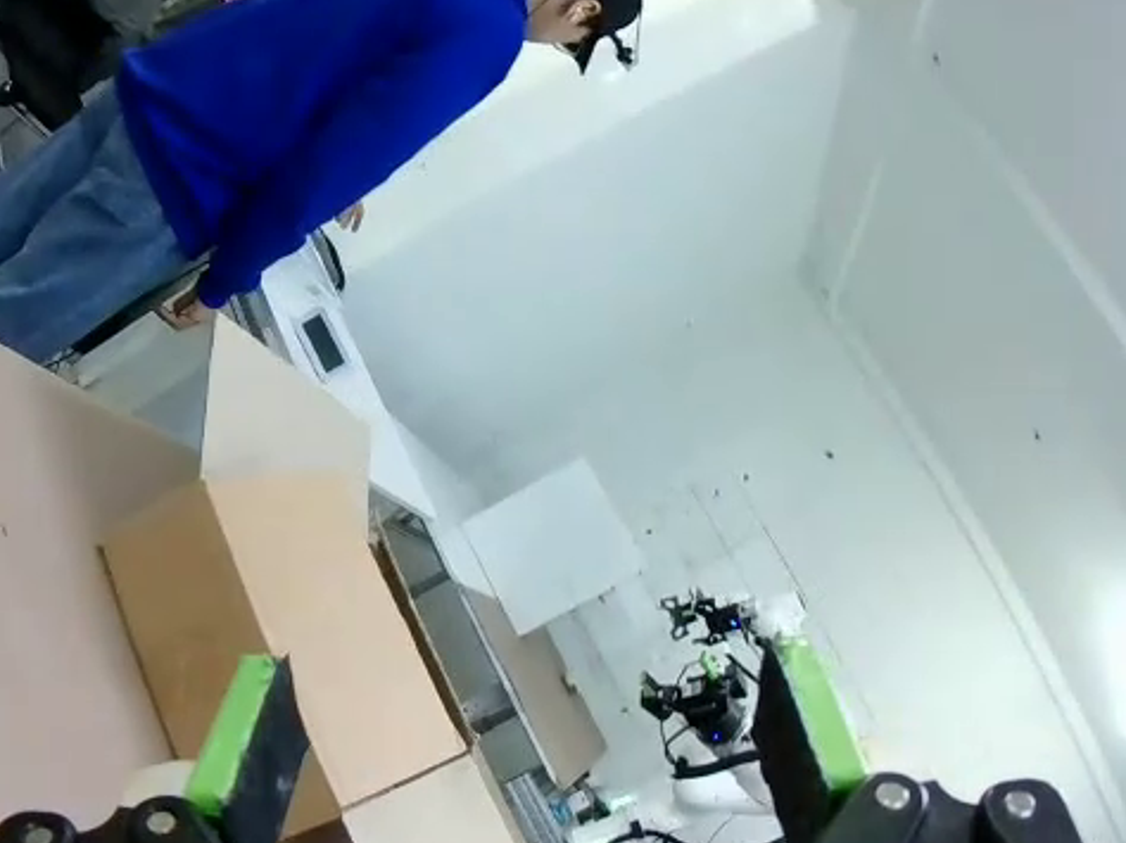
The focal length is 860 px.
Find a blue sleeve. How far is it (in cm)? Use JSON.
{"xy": [421, 89], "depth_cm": 116.2}
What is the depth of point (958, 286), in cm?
245.6
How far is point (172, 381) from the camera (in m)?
2.307
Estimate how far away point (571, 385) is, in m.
3.319
